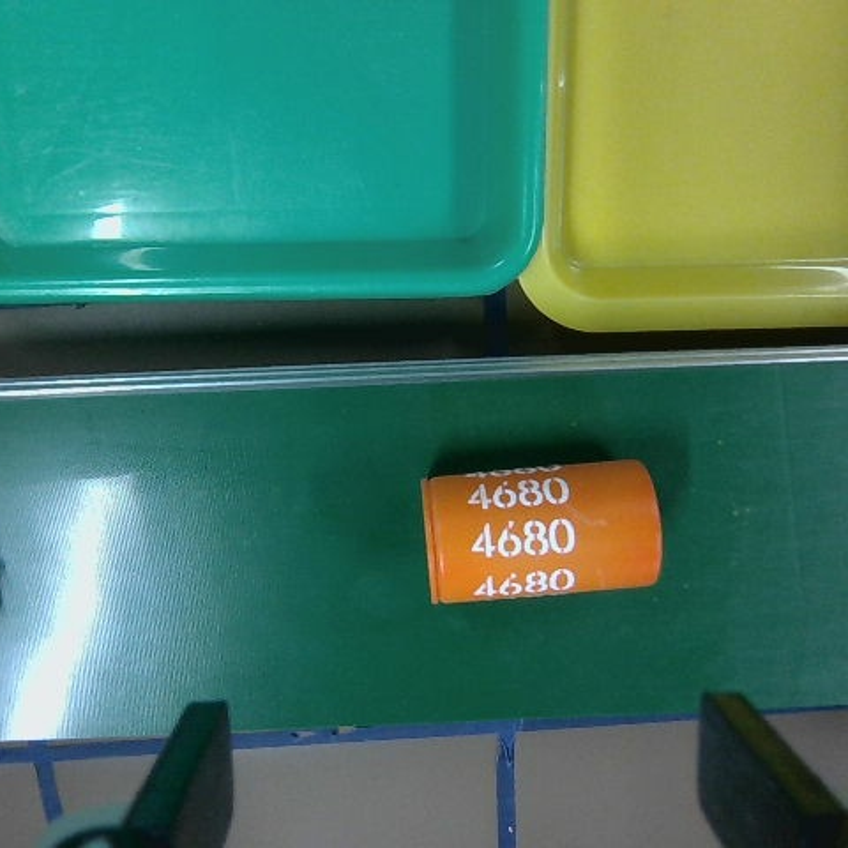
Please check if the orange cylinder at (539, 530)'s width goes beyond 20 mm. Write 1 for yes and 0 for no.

1

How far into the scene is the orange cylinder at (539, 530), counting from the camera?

about 28.6 cm

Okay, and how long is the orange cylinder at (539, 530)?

about 8.2 cm

